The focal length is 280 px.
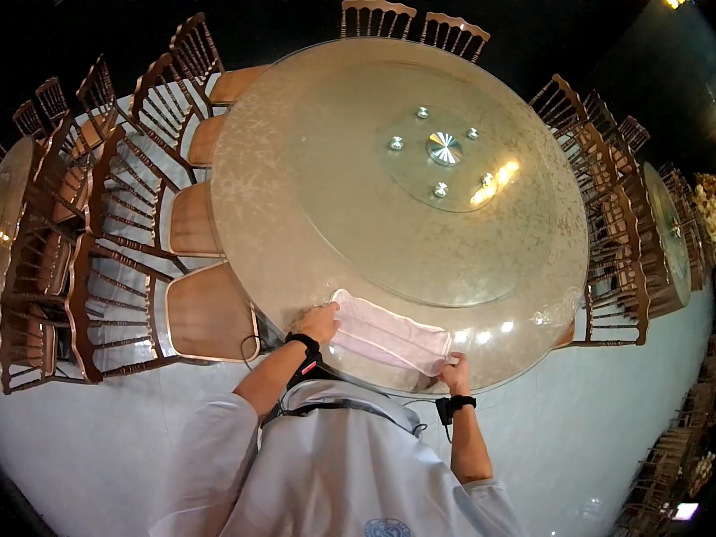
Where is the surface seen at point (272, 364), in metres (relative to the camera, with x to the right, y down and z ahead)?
(-0.140, 0.158, 0.419)

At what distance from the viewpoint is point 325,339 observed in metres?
0.548

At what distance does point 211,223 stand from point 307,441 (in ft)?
2.042

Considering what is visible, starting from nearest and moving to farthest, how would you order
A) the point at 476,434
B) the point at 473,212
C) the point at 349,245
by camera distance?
the point at 476,434
the point at 349,245
the point at 473,212

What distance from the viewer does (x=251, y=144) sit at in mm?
774

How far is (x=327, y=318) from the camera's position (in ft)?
1.882

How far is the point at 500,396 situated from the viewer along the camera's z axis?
1548mm

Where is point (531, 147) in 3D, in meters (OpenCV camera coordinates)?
(0.837, -0.574, 1.044)

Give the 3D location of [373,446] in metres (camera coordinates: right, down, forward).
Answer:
(0.022, 0.259, 0.342)

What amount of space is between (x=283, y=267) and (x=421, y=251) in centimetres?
38.2

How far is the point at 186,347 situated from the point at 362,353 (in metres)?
0.677

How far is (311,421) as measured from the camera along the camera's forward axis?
38.2cm

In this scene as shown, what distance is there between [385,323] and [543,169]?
1.050 meters

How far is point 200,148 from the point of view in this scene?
1.098m

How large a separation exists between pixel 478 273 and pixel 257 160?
76.3 centimetres

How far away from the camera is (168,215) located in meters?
1.278

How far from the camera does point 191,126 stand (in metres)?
1.524

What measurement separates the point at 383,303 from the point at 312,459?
0.472 meters

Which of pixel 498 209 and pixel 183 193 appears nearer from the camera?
pixel 498 209

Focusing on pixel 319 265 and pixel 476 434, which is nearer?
pixel 476 434

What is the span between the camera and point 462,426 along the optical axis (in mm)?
465

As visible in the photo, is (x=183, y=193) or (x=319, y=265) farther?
(x=183, y=193)

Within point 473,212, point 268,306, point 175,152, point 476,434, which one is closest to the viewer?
point 476,434
